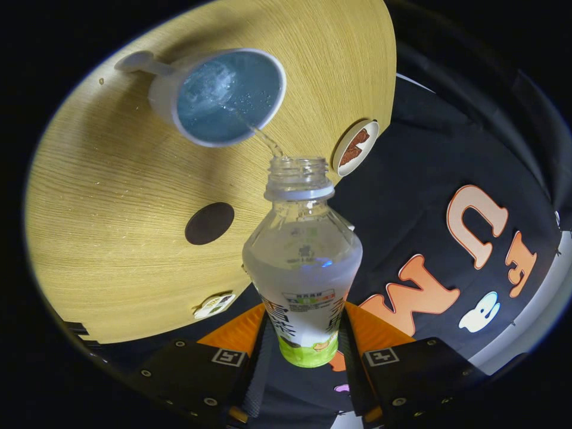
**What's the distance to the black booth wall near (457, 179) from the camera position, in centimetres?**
~51.7 centimetres.

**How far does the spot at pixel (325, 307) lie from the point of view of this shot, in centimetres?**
~8.8 centimetres.

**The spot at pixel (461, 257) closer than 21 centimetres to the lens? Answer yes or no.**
No.

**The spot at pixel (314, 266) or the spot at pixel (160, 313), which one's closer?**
The spot at pixel (314, 266).

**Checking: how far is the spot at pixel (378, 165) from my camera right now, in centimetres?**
~65.0 centimetres.

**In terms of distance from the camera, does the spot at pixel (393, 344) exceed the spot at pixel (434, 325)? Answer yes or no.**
No.

